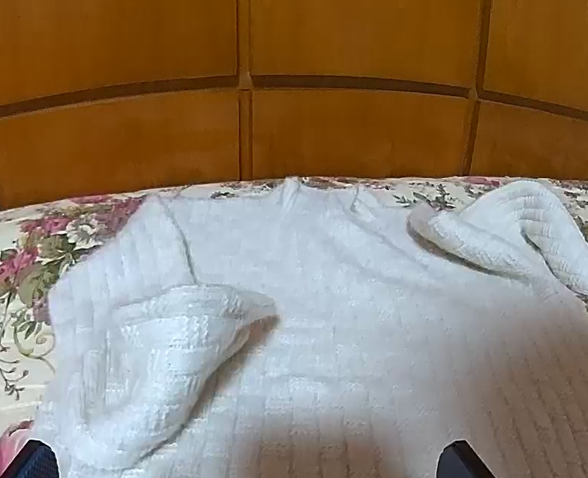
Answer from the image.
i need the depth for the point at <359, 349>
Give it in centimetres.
I'd estimate 32.3 cm.
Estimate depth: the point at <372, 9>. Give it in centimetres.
Maybe 62.8 cm.
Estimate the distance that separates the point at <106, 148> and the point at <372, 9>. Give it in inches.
Best guess: 17.3 in.
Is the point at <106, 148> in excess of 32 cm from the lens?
Yes.
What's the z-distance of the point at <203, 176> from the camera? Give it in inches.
27.1 in.
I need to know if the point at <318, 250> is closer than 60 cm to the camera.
Yes.
